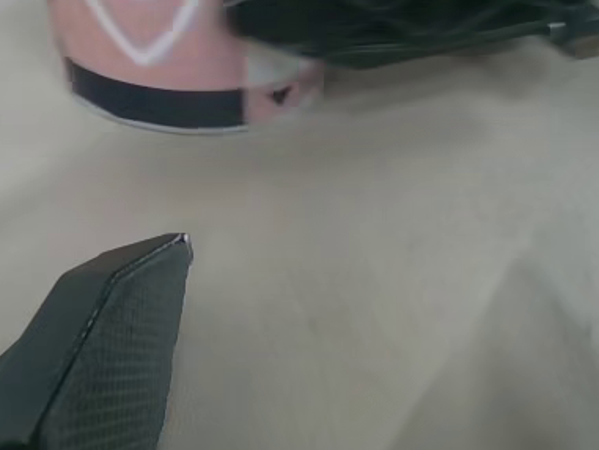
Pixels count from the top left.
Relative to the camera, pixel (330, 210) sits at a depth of 135 millimetres.
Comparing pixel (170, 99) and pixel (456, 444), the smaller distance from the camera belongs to pixel (456, 444).
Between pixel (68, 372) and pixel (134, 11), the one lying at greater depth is pixel (134, 11).
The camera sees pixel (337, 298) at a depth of 118 millimetres.
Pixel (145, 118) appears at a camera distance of 141 millimetres.
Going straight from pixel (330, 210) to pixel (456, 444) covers 56 millimetres.
